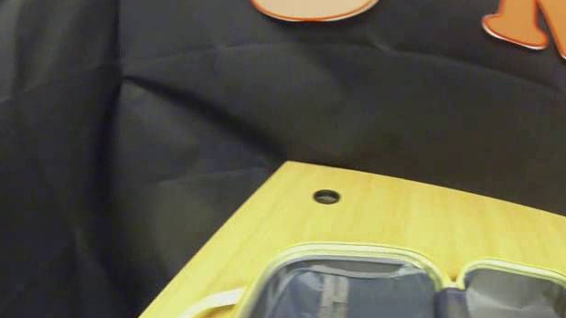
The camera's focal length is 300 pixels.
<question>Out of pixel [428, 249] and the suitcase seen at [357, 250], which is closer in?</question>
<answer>The suitcase seen at [357, 250], I think.</answer>
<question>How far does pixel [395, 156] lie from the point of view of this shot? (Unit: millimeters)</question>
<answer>Looks like 637 mm.</answer>
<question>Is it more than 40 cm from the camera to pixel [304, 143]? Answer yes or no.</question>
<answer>yes</answer>
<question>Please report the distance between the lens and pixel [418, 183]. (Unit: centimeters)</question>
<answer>Somewhere near 66 cm.</answer>
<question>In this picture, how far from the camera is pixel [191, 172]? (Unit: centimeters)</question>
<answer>76 cm.</answer>
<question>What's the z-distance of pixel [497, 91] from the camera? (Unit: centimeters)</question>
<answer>Roughly 44 cm from the viewpoint.</answer>
